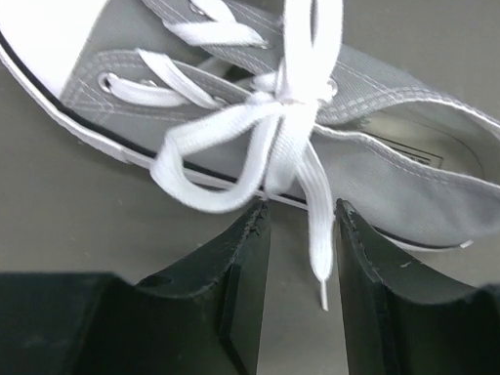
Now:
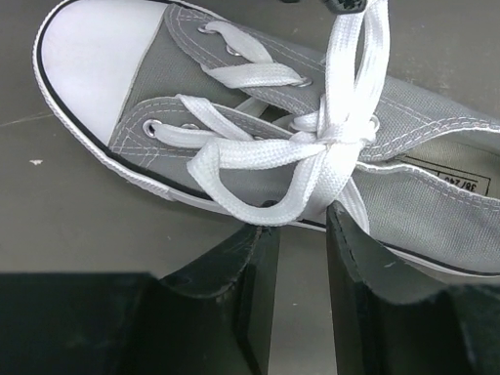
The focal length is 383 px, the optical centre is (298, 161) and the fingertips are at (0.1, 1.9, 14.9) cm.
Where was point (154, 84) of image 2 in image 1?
[113, 37]
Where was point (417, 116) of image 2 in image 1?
[373, 84]
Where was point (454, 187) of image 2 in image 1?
[406, 159]
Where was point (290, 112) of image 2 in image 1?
[250, 72]
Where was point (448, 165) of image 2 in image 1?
[403, 142]
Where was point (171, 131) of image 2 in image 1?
[128, 87]
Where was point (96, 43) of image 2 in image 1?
out of view
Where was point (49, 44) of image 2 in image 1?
out of view
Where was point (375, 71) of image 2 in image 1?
[330, 35]
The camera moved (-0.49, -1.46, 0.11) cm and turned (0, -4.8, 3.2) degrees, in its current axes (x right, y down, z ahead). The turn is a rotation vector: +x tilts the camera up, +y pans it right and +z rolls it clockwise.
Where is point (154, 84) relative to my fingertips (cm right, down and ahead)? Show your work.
Match in image 1: (113, 37)
Lens distortion: small
Without the rotation = (113, 37) rotated by (0, 4.8, -3.2) degrees = (145, 51)
Parallax in y = 51 - 84 = -33 px
Pixels from centre = 51 - 161 = -110 px
Depth = (focal length * move down - pixels from centre * move ahead) / parallax = (383 * (-1.46) - (-110) * 0.11) / (-33) = (-559.18 - (-12.1)) / (-33) = -547.08 / (-33) = 16.6 cm
Right of the camera = (x - centre x) * depth / focal length = (154 - 298) * 16.6 / 383 = -6.2 cm
Down from the camera = (y - centre y) * depth / focal length = (84 - 161) * 16.6 / 383 = -3.3 cm
Offset = (right, down, depth) - fingertips = (-6.2, -3.3, 16.6) - (0.1, 1.9, 14.9) = (-6.3, -5.2, 1.7) cm
If I closed now, would that point be between the fingertips? no
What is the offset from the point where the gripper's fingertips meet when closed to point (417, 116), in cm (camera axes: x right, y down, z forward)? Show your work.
Match in image 1: (373, 84)
Lens distortion: small
Without the rotation = (373, 84) rotated by (0, 4.8, -3.2) degrees = (402, 77)
Parallax in y = 77 - 116 = -39 px
Pixels from centre = 77 - 161 = -84 px
Depth = (focal length * move down - pixels from centre * move ahead) / parallax = (383 * (-1.46) - (-84) * 0.11) / (-39) = (-559.18 - (-9.24)) / (-39) = -549.94 / (-39) = 14.1 cm
Right of the camera = (x - centre x) * depth / focal length = (417 - 298) * 14.1 / 383 = 4.4 cm
Down from the camera = (y - centre y) * depth / focal length = (116 - 161) * 14.1 / 383 = -1.7 cm
Offset = (right, down, depth) - fingertips = (4.4, -1.7, 14.1) - (0.1, 1.9, 14.9) = (4.3, -3.6, -0.8) cm
If I closed now, would that point be between the fingertips? no
